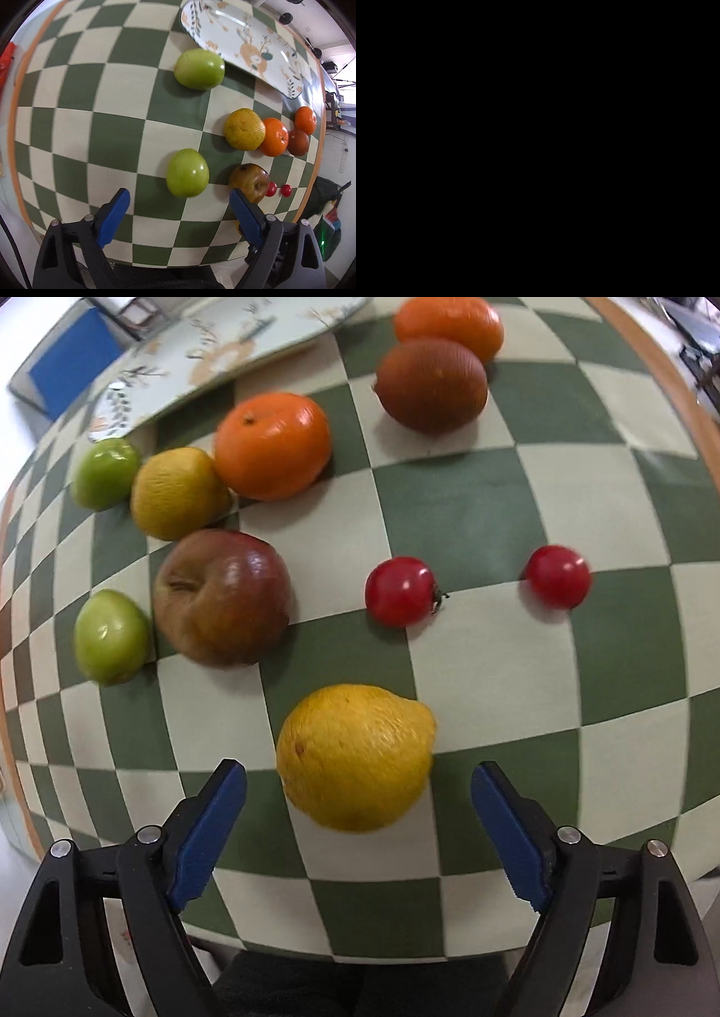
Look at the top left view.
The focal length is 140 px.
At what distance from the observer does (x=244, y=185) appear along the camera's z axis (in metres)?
0.157

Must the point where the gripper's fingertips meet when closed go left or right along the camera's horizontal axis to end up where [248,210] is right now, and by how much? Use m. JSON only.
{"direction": "right", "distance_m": 0.048}

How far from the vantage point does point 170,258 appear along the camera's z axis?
225 millimetres

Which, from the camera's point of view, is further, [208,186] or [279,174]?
[279,174]

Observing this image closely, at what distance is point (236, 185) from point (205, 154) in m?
0.064

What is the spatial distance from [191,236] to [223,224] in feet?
0.217

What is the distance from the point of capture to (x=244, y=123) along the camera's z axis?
0.148 m

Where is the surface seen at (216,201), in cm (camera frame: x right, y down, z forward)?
(6.3, 8.5, 21.2)

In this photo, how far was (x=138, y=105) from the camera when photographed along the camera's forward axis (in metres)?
0.168

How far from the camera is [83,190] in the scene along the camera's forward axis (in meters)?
0.174

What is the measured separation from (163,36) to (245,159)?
0.238 meters

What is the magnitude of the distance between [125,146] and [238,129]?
14.6cm

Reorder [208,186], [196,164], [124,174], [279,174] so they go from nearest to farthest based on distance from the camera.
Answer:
[196,164] → [124,174] → [208,186] → [279,174]

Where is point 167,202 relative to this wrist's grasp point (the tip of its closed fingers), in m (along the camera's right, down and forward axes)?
(-0.018, 0.045, 0.068)

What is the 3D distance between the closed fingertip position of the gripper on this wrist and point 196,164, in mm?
38

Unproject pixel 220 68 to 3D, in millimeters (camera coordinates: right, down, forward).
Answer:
(47, -94, 129)

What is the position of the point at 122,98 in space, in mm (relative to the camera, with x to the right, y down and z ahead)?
(-76, -70, 163)

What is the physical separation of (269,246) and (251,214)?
31 mm

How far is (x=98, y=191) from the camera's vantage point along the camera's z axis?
178 millimetres

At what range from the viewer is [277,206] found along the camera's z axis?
0.249 meters

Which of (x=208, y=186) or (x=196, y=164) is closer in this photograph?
(x=196, y=164)

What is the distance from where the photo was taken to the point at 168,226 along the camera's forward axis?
207 mm

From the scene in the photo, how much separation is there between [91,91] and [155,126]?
0.366 feet

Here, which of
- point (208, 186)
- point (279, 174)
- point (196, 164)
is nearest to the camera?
point (196, 164)

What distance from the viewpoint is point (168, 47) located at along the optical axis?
158 millimetres

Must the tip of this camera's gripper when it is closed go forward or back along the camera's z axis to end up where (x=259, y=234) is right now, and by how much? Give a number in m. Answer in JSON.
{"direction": "back", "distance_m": 0.071}
